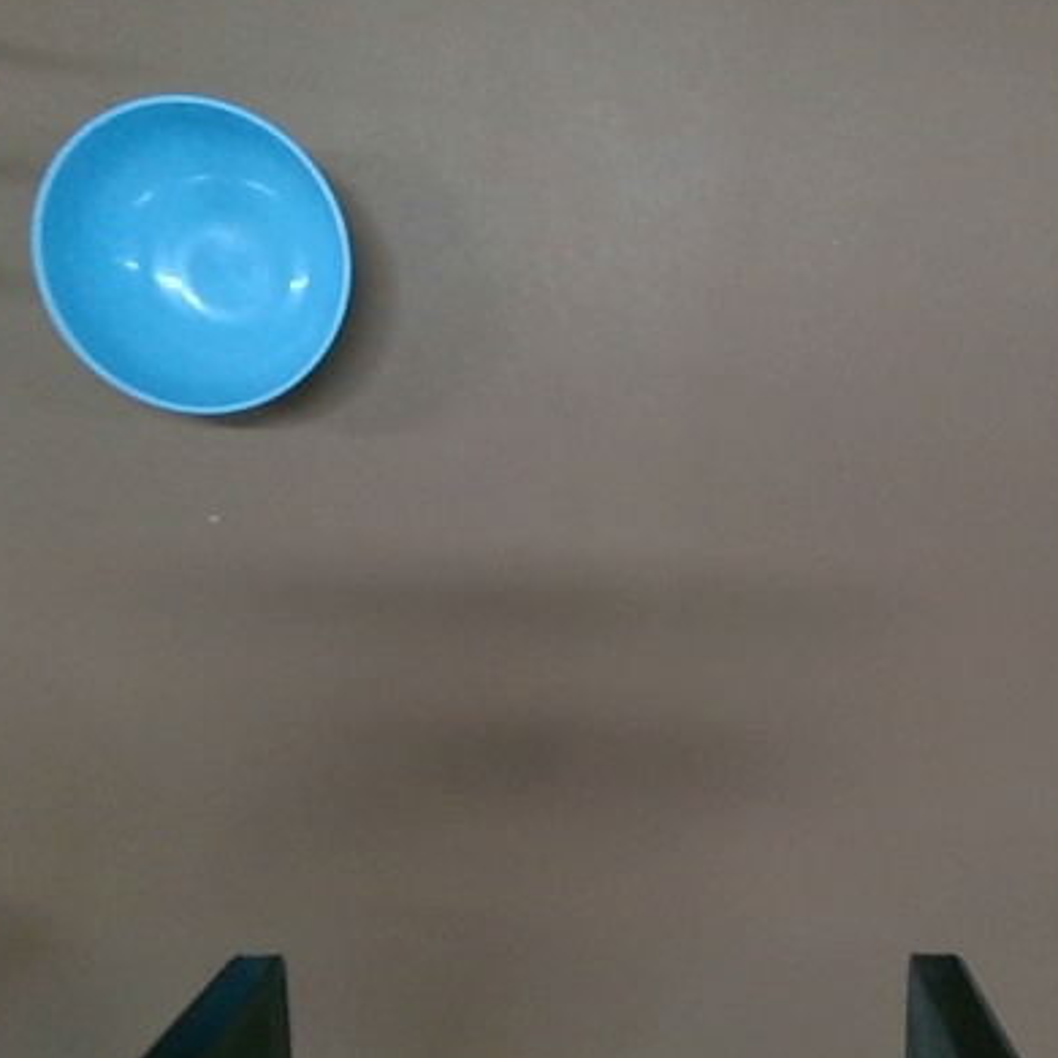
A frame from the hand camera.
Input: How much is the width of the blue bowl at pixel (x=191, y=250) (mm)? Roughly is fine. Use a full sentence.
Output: The blue bowl at pixel (x=191, y=250) is approximately 133 mm in width.
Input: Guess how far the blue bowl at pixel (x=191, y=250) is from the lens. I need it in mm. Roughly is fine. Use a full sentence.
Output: By my estimate, the blue bowl at pixel (x=191, y=250) is 494 mm from the camera.
